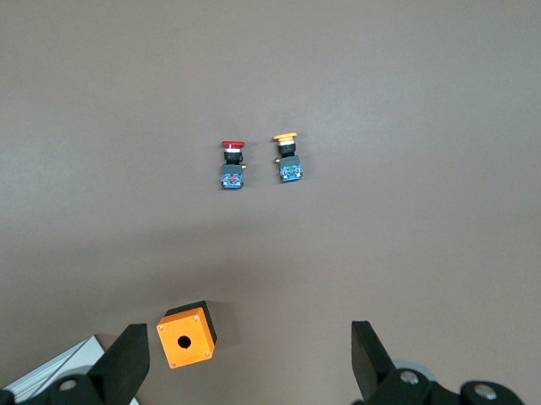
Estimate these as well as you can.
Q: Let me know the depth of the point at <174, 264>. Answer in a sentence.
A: Measured from the camera, the point at <174, 264> is 60.5 cm away.
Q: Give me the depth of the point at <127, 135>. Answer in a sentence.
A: The point at <127, 135> lies at roughly 58.3 cm from the camera.
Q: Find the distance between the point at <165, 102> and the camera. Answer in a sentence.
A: In this image, the depth of the point at <165, 102> is roughly 57.8 cm.
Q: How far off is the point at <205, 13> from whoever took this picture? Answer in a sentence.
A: The distance between the lens and the point at <205, 13> is 56.4 cm.
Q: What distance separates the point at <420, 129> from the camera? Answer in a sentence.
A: The point at <420, 129> lies at roughly 58.4 cm from the camera.
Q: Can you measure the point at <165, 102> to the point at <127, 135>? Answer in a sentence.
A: From the point at <165, 102> to the point at <127, 135> it is 8.6 cm.
